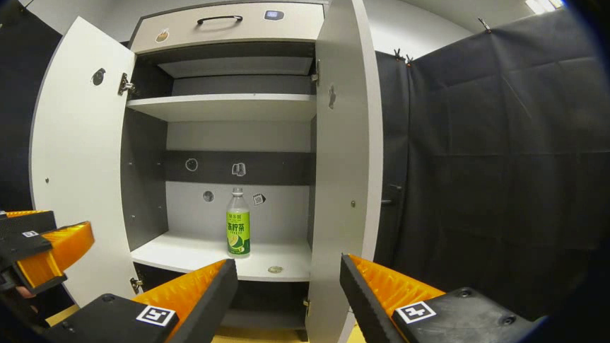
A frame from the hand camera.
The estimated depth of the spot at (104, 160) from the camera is 32.9 cm.
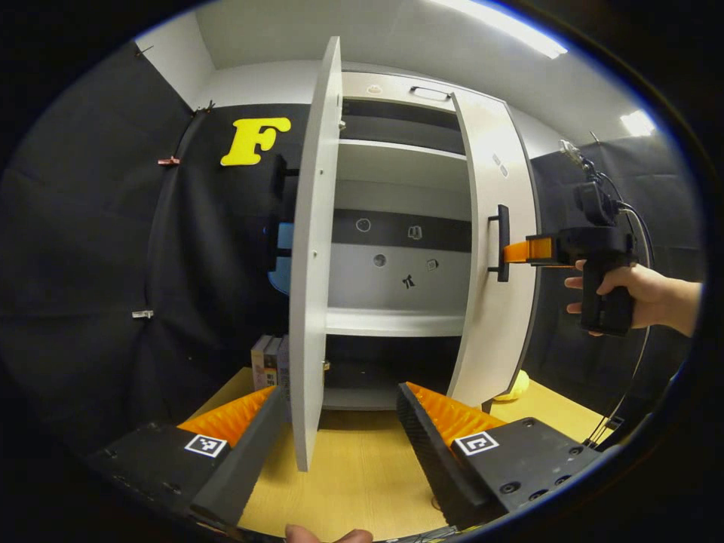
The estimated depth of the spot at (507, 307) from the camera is 38.2 cm.
